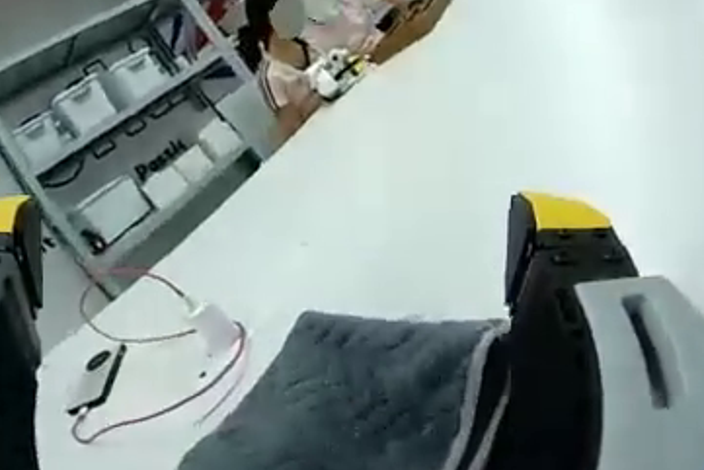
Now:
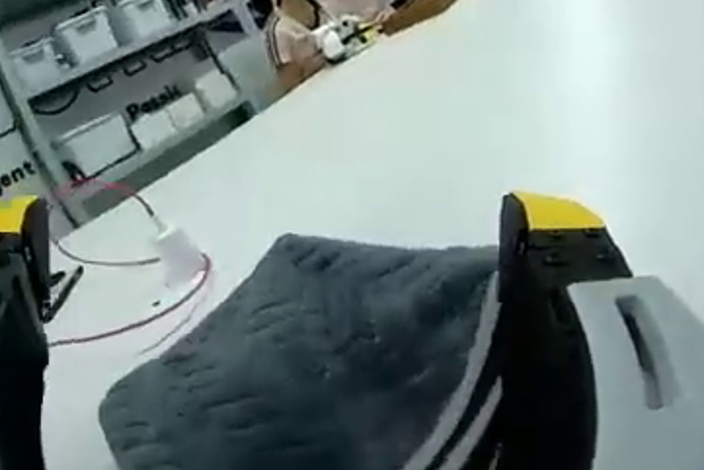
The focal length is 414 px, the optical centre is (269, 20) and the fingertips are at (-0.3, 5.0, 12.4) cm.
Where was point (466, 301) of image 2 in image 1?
[453, 370]
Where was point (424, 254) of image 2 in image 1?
[422, 328]
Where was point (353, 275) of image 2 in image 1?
[367, 350]
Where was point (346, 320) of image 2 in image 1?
[365, 389]
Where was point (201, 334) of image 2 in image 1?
[248, 407]
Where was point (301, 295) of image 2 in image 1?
[325, 370]
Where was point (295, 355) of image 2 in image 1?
[328, 422]
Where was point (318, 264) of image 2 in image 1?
[337, 341]
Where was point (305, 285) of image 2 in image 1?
[328, 361]
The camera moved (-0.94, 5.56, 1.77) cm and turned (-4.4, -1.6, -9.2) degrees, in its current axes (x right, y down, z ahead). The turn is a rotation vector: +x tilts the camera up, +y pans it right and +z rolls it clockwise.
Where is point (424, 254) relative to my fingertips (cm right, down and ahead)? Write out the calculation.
Same point in image 1: (422, 328)
Lens distortion: too large to triangulate
Estimated depth ~ 15.3 cm
Right of the camera ~ 6.9 cm
Down from the camera ~ 10.4 cm
From the fingertips = (right, down, depth) - fingertips = (6.9, 10.4, 15.3) - (-0.3, 5.0, 12.4) = (7.2, 5.4, 2.9) cm
Would the fingertips close on that exact spot? no
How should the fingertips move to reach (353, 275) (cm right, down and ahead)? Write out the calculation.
Same point in image 1: (367, 350)
Lens distortion: too large to triangulate
Estimated depth ~ 16.3 cm
Right of the camera ~ 3.9 cm
Down from the camera ~ 11.9 cm
From the fingertips = (right, down, depth) - fingertips = (3.9, 11.9, 16.3) - (-0.3, 5.0, 12.4) = (4.2, 6.9, 3.9) cm
Would the fingertips close on that exact spot? no
